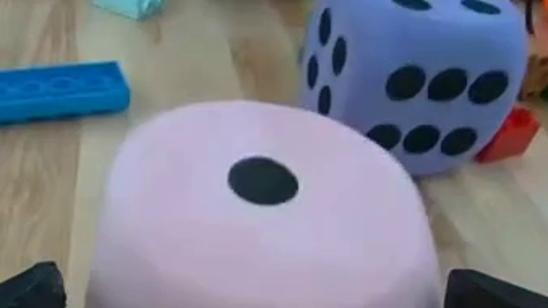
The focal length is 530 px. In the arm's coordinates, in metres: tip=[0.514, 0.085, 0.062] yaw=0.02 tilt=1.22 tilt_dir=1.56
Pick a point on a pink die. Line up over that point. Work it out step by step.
Pink die: at (263, 299)
Going straight down, the gripper lands at: (259, 288)
Gap right in the image ≈ 0.000 m
Gap up in the image ≈ -0.008 m
Image right, in the arm's axes = (cos(yaw), sin(yaw)) = (cos(0.02), sin(0.02)) = (1.000, 0.020)
Image up, in the arm's axes = (-sin(yaw), cos(yaw)) = (-0.020, 1.000)
Move = gap right * image right + gap up * image up = 0.000 * (1.000, 0.020) + (-0.008) * (-0.020, 1.000) = (0.000, -0.008) m
Goal = tip + move = (0.514, 0.085) + (0.000, -0.008) = (0.514, 0.077) m
Distance to move = sqrt(0.000^2 + (-0.008)^2) = 0.008 m
Lined up already (within 0.02 m)? 0.008 < 0.02, so yes
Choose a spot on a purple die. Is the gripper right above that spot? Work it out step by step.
Purple die: at (414, 59)
Going straight down, the gripper lands at: (259, 288)
Gap right in the image ≈ 0.075 m
Gap up in the image ≈ 0.129 m
Image right, in the arm's axes = (cos(yaw), sin(yaw)) = (cos(0.02), sin(0.02)) = (1.000, 0.020)
Image up, in the arm's axes = (-sin(yaw), cos(yaw)) = (-0.020, 1.000)
Move = gap right * image right + gap up * image up = 0.075 * (1.000, 0.020) + 0.129 * (-0.020, 1.000) = (0.072, 0.131) m
Goal = tip + move = (0.514, 0.085) + (0.072, 0.131) = (0.586, 0.216) m
Distance to move = sqrt(0.072^2 + 0.131^2) = 0.149 m
Lined up (within 0.02 m)? 0.149 >= 0.02, so no
